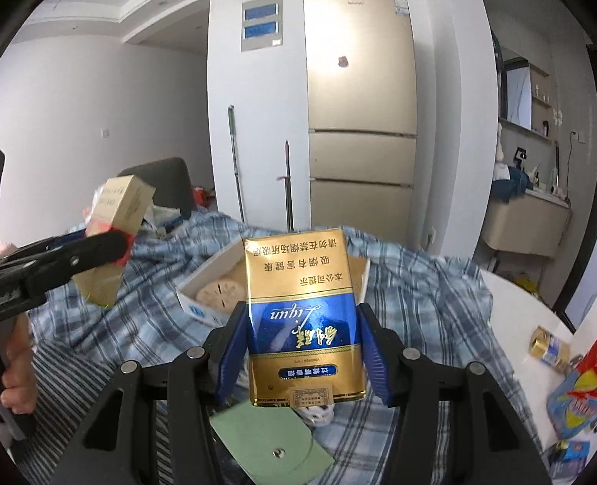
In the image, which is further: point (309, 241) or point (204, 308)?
point (204, 308)

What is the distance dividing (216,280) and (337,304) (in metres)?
0.323

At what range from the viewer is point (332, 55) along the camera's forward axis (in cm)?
85.8

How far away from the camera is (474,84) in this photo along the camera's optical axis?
0.758 meters

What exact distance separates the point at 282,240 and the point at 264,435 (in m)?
0.171

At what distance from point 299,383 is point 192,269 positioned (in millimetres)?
368

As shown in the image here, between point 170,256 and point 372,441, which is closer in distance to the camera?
point 372,441

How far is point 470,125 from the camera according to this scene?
0.874 m

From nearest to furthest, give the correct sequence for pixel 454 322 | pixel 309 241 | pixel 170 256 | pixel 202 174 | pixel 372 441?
pixel 309 241 < pixel 372 441 < pixel 454 322 < pixel 170 256 < pixel 202 174

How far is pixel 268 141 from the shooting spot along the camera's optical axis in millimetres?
1642

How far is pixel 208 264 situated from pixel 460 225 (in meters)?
1.320

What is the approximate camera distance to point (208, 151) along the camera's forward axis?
334.5cm

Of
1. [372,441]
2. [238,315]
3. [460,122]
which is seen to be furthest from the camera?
[460,122]

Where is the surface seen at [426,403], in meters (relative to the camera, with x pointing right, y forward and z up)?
(0.035, 0.047, -0.044)

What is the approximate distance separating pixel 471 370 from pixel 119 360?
35.7cm

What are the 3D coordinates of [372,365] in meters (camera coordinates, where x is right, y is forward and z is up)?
(0.028, 0.080, -0.047)

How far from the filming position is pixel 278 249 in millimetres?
120

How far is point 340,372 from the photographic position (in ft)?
0.306

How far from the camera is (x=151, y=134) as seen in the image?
230.3cm

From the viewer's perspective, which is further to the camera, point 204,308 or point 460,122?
point 460,122

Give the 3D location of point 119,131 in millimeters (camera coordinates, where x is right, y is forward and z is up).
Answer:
(-1990, 1851, 1238)

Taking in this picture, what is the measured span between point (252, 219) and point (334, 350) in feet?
6.351

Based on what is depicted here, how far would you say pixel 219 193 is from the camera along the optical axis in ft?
6.388
